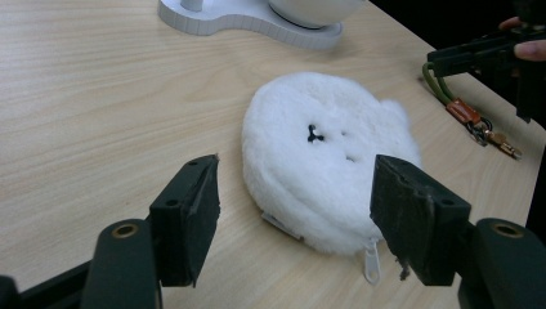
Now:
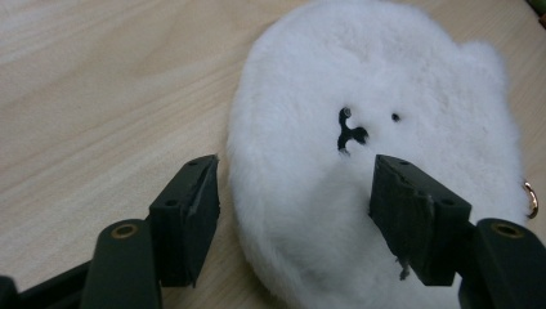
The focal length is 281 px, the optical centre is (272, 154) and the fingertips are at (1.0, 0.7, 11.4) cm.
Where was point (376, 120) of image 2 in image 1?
[331, 132]
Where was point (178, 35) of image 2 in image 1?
[212, 84]
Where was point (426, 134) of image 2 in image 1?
[363, 144]
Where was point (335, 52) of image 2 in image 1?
[306, 97]
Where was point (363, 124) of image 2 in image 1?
[323, 133]
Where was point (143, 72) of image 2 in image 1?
[191, 99]
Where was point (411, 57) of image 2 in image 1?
[351, 104]
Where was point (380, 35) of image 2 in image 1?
[332, 91]
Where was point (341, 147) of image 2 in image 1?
[310, 142]
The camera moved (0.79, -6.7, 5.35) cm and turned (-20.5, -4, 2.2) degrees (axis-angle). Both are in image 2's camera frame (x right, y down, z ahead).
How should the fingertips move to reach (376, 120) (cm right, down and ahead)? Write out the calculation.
Match in image 1: (331, 132)
Lens distortion: small
With the camera's turn undone = (331, 132) rotated by (20.5, 4, -2.2) degrees = (356, 19)
Shift in y = 19 − 120 = -101 px
Pixels from centre = 19 − 154 = -135 px
Depth = (focal length × move down − pixels from centre × move ahead) ÷ shift = (281 × (-6.7) − (-135) × 5.35) ÷ (-101) = (-1882.7 − (-722.25)) ÷ (-101) = -1160.45 ÷ (-101) = 11.5 cm
Right of the camera = (x − centre x) × depth ÷ focal length = (376 − 272) × 11.5 ÷ 281 = 4.3 cm
Down from the camera = (y − centre y) × depth ÷ focal length = (120 − 154) × 11.5 ÷ 281 = -1.4 cm
From the fingertips = (right, down, depth) − fingertips = (4.3, -1.4, 11.5) − (1.0, 0.7, 11.4) = (3.3, -2.1, 0.1) cm
Between the fingers? no
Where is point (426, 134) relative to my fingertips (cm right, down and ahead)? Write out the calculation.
Match in image 1: (363, 144)
Lens distortion: small
With the camera's turn undone = (363, 144) rotated by (20.5, 4, -2.2) degrees = (392, 31)
Shift in y = 31 − 134 = -103 px
Pixels from centre = 31 − 154 = -123 px
Depth = (focal length × move down − pixels from centre × move ahead) ÷ shift = (281 × (-6.7) − (-123) × 5.35) ÷ (-103) = (-1882.7 − (-658.05)) ÷ (-103) = -1224.65 ÷ (-103) = 11.9 cm
Right of the camera = (x − centre x) × depth ÷ focal length = (426 − 272) × 11.9 ÷ 281 = 6.5 cm
Down from the camera = (y − centre y) × depth ÷ focal length = (134 − 154) × 11.9 ÷ 281 = -0.8 cm
From the fingertips = (right, down, depth) − fingertips = (6.5, -0.8, 11.9) − (1.0, 0.7, 11.4) = (5.5, -1.5, 0.5) cm
Between the fingers? no
